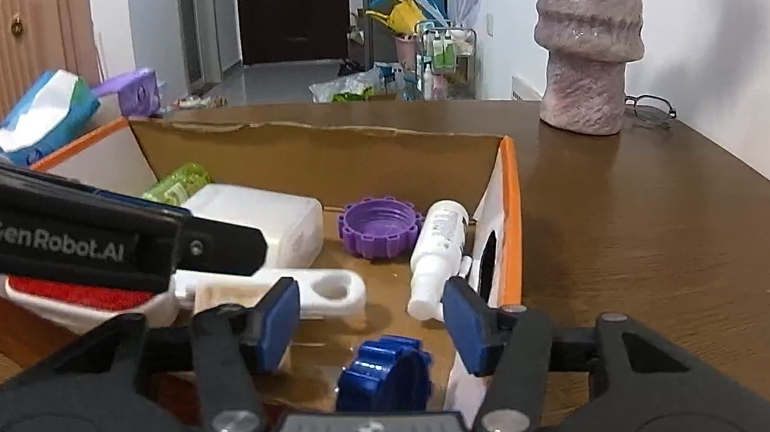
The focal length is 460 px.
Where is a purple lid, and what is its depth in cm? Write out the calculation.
Location: (376, 228)
Opposite edges: (338, 229), (420, 227)
Size in pixels = √((420 - 338)² + (229 - 227)²) = 82 px
Real size ≈ 5.1 cm
Distance = focal length · real size / size in pixels = 460 · 5.1 / 82 = 28.6 cm
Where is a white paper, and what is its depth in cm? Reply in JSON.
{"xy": [50, 105], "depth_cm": 41.6}
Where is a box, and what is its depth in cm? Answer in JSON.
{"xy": [338, 166], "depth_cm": 32.6}
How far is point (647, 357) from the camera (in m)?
0.074
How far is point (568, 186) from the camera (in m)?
0.381
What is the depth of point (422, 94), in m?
2.115
